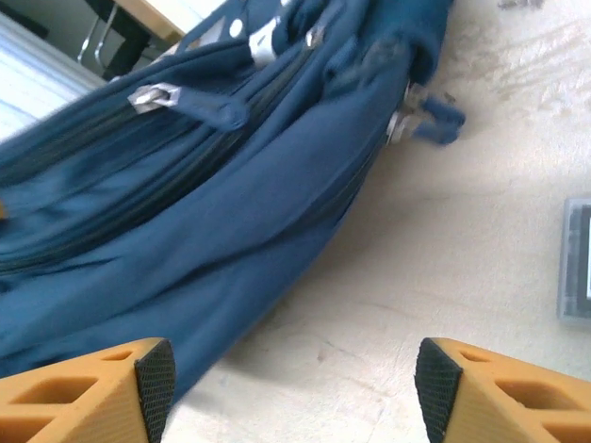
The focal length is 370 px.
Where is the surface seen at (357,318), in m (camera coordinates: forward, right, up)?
(0.222, 0.037, -0.058)

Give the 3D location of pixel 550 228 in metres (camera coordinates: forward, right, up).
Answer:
(0.174, 0.120, -0.003)

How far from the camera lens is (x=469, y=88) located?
0.760ft

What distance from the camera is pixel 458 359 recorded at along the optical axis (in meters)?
0.077

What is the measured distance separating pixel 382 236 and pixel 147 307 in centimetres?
14.1

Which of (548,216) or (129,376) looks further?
(548,216)

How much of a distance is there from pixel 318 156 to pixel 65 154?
134mm

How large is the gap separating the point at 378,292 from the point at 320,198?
83mm

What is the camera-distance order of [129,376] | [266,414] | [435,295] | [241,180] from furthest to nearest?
[266,414] > [435,295] > [241,180] > [129,376]

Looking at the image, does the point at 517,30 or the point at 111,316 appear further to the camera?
the point at 517,30

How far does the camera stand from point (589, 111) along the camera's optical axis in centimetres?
18.2

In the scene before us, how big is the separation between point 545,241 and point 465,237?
1.43 inches

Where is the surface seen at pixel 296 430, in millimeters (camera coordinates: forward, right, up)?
(220, 1, -125)

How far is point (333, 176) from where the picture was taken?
0.544 ft

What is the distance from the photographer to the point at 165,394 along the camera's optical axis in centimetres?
9.0

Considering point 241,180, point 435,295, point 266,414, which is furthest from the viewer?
point 266,414

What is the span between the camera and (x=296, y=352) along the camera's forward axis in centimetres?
24.2

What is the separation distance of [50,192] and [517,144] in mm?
252

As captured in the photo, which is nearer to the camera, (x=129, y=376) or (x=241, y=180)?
(x=129, y=376)

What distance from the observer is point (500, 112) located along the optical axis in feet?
0.698

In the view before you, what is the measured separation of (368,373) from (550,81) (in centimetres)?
18.8

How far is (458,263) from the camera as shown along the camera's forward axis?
0.642ft

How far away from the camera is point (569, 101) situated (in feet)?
0.624
